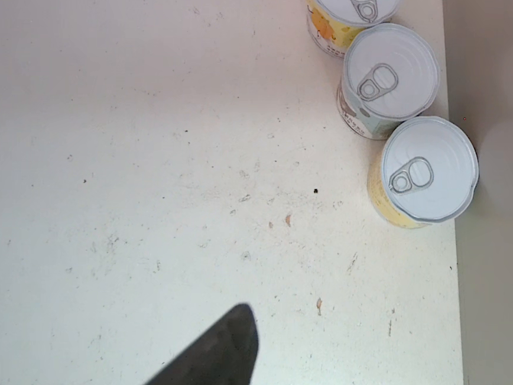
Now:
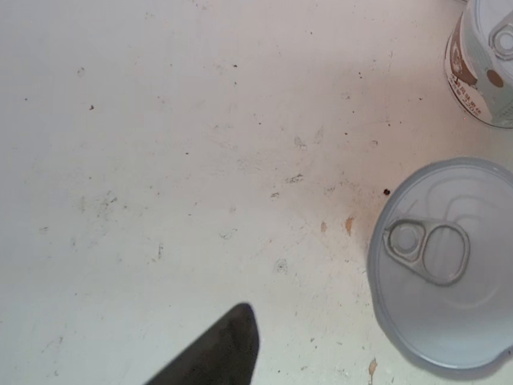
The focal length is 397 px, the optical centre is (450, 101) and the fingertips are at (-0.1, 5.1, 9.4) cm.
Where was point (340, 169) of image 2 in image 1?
[275, 185]
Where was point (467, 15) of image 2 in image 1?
[343, 75]
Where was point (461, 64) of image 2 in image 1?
[345, 104]
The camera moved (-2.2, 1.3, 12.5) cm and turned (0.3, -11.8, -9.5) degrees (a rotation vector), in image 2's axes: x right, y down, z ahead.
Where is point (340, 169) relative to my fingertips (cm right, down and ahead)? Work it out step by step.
In image 1: (275, 185)
Lens distortion: small
With the camera's turn undone = (275, 185) rotated by (-0.3, 11.8, 9.5) degrees = (355, 160)
Parallax in x = 355 - 340 = 15 px
Pixels from centre = 355 - 450 = -95 px
Depth = (focal length × move right - pixels from centre × move ahead) / parallax = (397 × (-2.2) - (-95) × 12.5) / 15 = (-873.4 - (-1187.5)) / 15 = 314.1 / 15 = 20.9 cm
Right of the camera ≈ -5.7 cm
Down from the camera ≈ 3.4 cm
From the fingertips = (right, down, depth) - fingertips = (-5.7, 3.4, 20.9) - (-0.1, 5.1, 9.4) = (-5.6, -1.7, 11.5) cm
Between the fingers? no
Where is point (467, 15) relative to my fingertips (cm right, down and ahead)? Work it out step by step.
In image 1: (343, 75)
Lens distortion: small
With the camera's turn undone = (343, 75) rotated by (-0.3, 11.8, 9.5) degrees = (432, 68)
Parallax in y = 68 - 15 = 53 px
Pixels from centre = 68 - 101 = -33 px
Depth = (focal length × move down - pixels from centre × move ahead) / parallax = (397 × 1.3 - (-33) × 12.5) / 53 = (516.1 - (-412.5)) / 53 = 928.6 / 53 = 17.5 cm
Right of the camera ≈ 0.8 cm
Down from the camera ≈ -3.6 cm
From the fingertips = (right, down, depth) - fingertips = (0.8, -3.6, 17.5) - (-0.1, 5.1, 9.4) = (0.9, -8.7, 8.1) cm
Between the fingers? no
